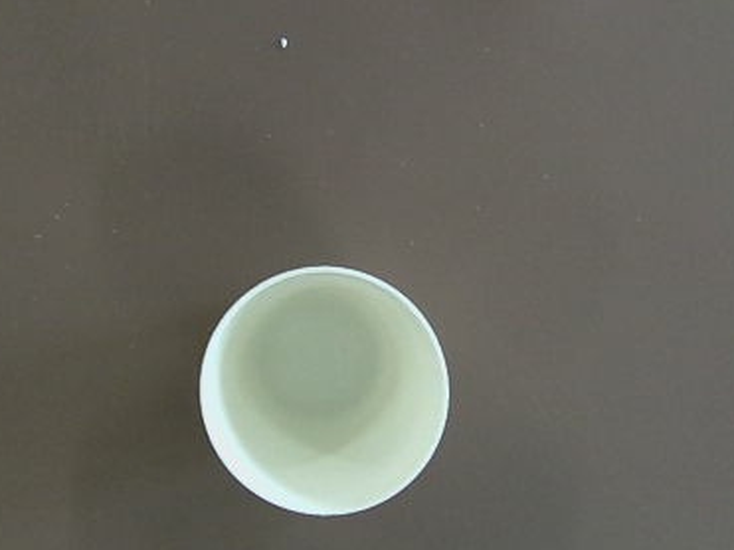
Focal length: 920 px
Prompt: Could you check if pixel x=95, y=390 is closer to the camera than 20 cm?
Response: no

Prompt: Pixel x=246, y=499 — depth in cm?
Response: 36.2 cm

Prompt: What's the camera's distance to pixel x=725, y=507 in cm?
Response: 38.0 cm

